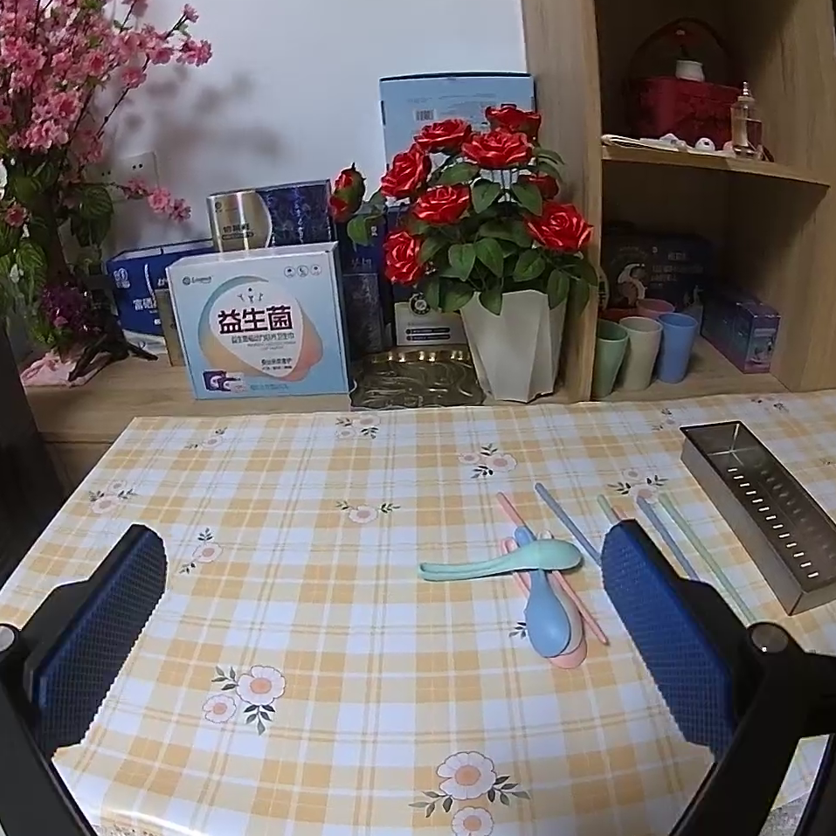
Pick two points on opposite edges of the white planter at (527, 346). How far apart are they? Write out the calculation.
Actual size ≈ 13.2 cm
Opposite edges: (470, 346), (560, 346)
Size in the image = 560 − 470 = 90 px
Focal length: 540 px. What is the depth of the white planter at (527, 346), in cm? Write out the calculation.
Distance from the camera = focal length × actual size / size in the image = 540 × 13.2 / 90 = 79.2 cm
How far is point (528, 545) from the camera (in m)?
0.46
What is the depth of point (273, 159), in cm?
99.1
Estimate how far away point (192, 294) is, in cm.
80.8
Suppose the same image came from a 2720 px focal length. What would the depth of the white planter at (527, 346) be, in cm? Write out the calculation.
Distance from the camera = focal length × actual size / size in the image = 2720 × 13.2 / 90 = 398.9 cm
